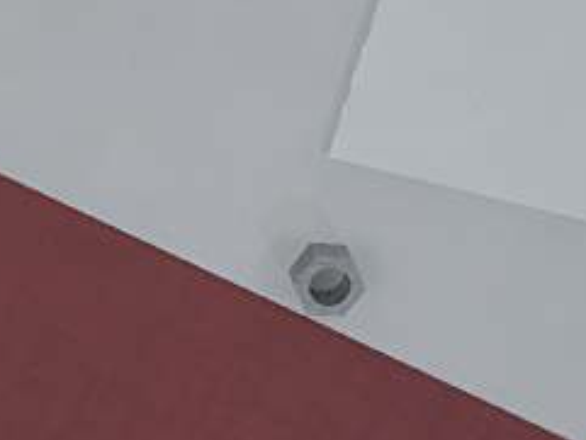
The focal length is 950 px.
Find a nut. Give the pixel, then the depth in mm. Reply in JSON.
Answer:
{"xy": [329, 297], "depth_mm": 293}

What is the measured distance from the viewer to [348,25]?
26.6cm

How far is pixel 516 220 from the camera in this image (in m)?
0.297

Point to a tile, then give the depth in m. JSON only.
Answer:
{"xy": [565, 10], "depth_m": 0.272}

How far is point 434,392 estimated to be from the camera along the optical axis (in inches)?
12.42

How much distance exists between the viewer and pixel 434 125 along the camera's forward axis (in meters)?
0.279

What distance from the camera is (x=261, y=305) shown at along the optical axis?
0.295 meters
